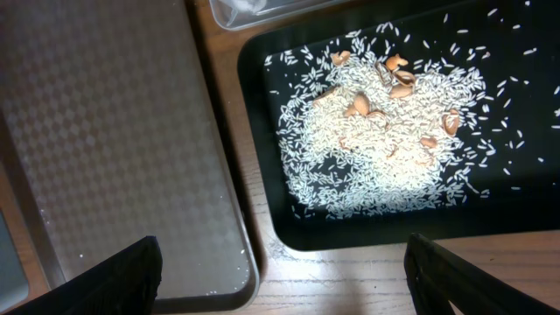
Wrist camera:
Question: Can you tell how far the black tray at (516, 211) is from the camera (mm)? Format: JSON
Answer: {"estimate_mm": 229}

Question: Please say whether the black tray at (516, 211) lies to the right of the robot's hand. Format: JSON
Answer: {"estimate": true}

